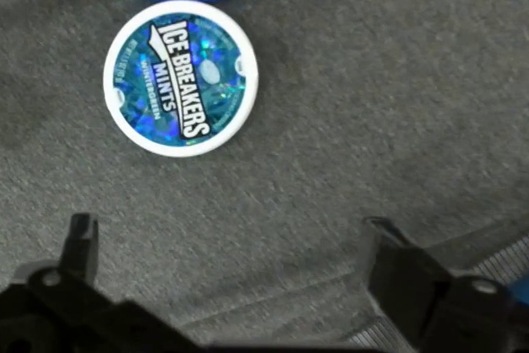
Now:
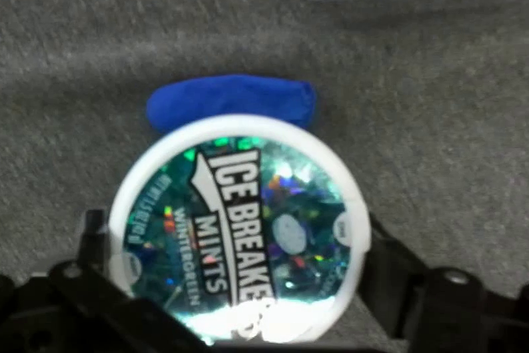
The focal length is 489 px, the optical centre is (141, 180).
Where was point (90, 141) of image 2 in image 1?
[100, 25]
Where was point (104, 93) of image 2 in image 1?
out of view
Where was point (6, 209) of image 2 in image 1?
[49, 91]
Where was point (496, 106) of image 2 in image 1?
out of view
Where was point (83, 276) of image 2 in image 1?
on the gripper
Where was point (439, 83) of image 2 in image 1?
out of view
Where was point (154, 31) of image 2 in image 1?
out of view
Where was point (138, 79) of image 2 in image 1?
out of view
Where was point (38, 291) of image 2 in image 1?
on the gripper
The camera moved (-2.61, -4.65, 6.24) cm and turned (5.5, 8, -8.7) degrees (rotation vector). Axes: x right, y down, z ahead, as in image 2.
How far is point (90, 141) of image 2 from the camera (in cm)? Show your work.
Same point in image 1: (100, 25)
Lens distortion: small
Corrected for the turn = (100, 25) rotated by (-5.5, -8, 8.7) degrees = (53, 63)
Disparity in y = 63 - 141 = -78 px
Pixels from centre = 63 - 180 = -117 px
Depth = (focal length * move down - pixels from centre * move ahead) / disparity = (489 * (-4.65) - (-117) * 6.24) / (-78) = (-2273.85 - (-730.08)) / (-78) = -1543.77 / (-78) = 19.8 cm
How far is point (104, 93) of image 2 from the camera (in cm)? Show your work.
Same point in image 1: out of view, so can't triangulate
Depth by eye ~ 19.5 cm
